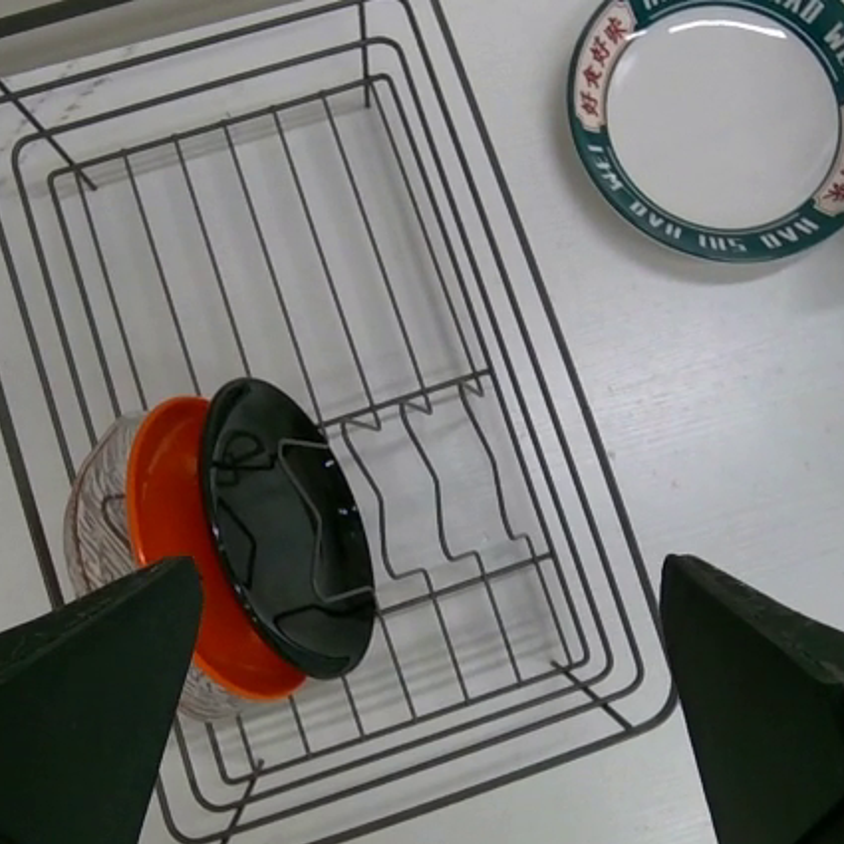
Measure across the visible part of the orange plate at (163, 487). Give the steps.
Real size ≈ 12.9 cm
Opposite edges: (149, 417), (249, 697)
Size in the image = √((249 - 149)² + (697 - 417)²) = 297 px
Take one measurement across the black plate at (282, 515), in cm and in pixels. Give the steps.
Real size ≈ 14.5 cm
Opposite edges: (241, 380), (333, 678)
Size in the image = √((333 - 241)² + (678 - 380)²) = 312 px
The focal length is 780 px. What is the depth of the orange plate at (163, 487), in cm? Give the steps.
Depth = focal length × real size / size in the image = 780 × 12.9 / 297 = 33.9 cm
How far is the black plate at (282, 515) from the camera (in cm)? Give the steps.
Depth = focal length × real size / size in the image = 780 × 14.5 / 312 = 36.2 cm
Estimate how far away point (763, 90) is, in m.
0.48
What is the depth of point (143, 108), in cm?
47.1
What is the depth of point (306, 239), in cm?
46.8
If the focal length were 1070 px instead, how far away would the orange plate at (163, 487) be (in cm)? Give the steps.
Depth = focal length × real size / size in the image = 1070 × 12.9 / 297 = 46.5 cm
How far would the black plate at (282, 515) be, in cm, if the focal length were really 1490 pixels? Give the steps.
Depth = focal length × real size / size in the image = 1490 × 14.5 / 312 = 69.2 cm
